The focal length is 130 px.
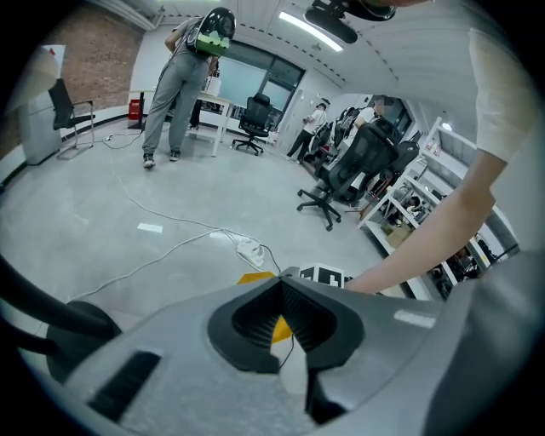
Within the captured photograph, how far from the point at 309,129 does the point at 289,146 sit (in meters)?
0.92

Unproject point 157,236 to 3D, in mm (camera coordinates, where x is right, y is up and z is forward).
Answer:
(-669, -118, 564)

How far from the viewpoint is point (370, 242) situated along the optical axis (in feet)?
5.34

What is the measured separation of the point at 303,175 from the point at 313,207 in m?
1.20

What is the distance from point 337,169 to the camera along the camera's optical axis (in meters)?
1.03

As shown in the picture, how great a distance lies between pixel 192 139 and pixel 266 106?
1588 mm

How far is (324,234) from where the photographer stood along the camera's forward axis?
1265 mm

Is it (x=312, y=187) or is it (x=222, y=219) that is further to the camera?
(x=312, y=187)

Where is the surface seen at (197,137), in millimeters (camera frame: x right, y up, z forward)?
(-1520, 1485, 1990)

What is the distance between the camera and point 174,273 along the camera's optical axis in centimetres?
48.5

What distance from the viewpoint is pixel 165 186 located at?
84.0 cm

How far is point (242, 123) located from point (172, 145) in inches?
60.42

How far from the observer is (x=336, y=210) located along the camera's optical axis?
75.58 inches

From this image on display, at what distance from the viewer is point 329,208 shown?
5.090ft

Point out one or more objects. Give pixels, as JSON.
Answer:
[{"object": "person", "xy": [183, 77]}, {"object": "bin", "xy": [254, 278]}]

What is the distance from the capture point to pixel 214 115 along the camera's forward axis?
2.83m

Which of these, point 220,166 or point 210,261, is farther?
point 220,166

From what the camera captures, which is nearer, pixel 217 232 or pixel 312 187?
pixel 217 232
